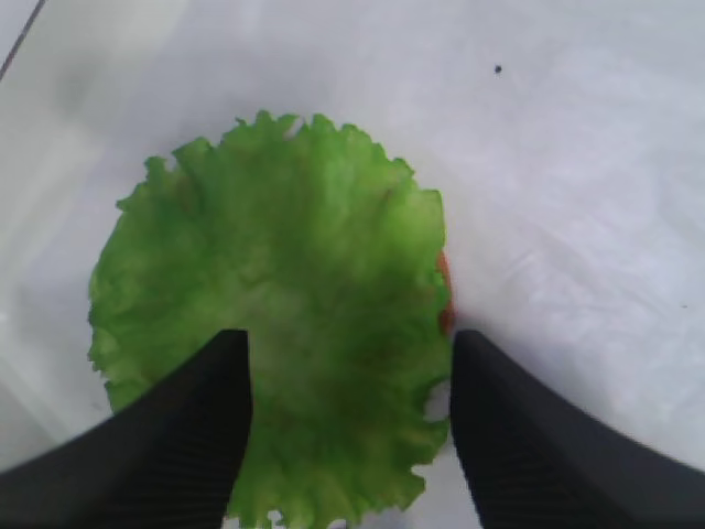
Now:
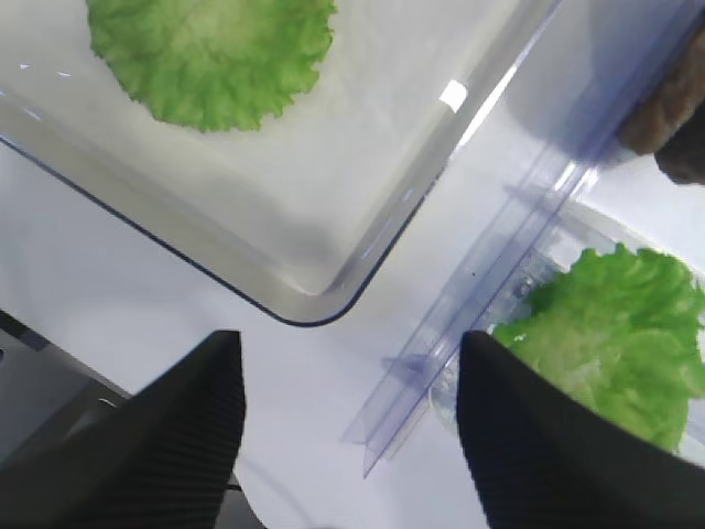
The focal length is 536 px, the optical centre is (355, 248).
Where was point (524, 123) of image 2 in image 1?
out of view
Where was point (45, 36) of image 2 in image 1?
[51, 305]
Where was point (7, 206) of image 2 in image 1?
out of view
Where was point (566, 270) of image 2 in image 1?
out of view
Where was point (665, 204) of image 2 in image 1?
out of view
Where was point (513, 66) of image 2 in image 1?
out of view
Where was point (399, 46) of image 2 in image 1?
hidden
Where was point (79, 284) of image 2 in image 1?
out of view
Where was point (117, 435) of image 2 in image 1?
on the gripper
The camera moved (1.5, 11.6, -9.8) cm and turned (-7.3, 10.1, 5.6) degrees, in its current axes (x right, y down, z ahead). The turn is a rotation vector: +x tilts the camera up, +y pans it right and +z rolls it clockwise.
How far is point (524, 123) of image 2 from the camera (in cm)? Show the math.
Same point in image 1: out of view, so can't triangulate
Depth ≈ 25.8 cm
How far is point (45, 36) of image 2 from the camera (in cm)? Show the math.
Same point in image 1: (51, 305)
Lens distortion: small
Without the rotation = (51, 305) rotated by (7.3, -10.1, -5.6) degrees = (-80, 277)
Disparity in y = 277 - 36 = 241 px
Pixels from centre = 277 - 248 = 29 px
Depth = (focal length × move down - pixels from centre × move ahead) / disparity = (536 × 11.6 - 29 × (-9.8)) / 241 = (6217.6 - (-284.2)) / 241 = 6501.8 / 241 = 27.0 cm
